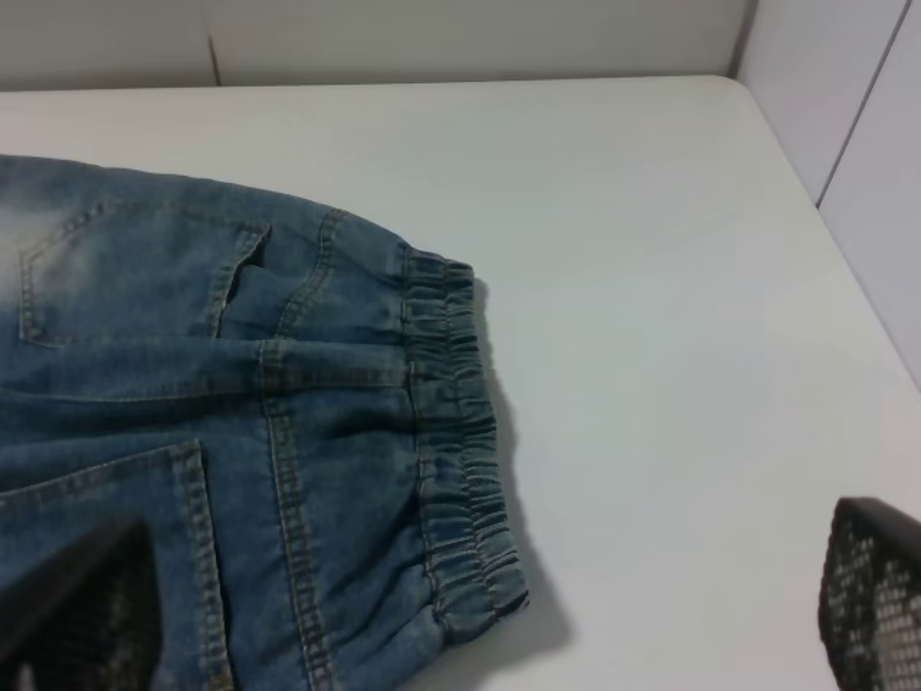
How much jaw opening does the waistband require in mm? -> 40 millimetres.
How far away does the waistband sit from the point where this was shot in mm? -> 428 millimetres.
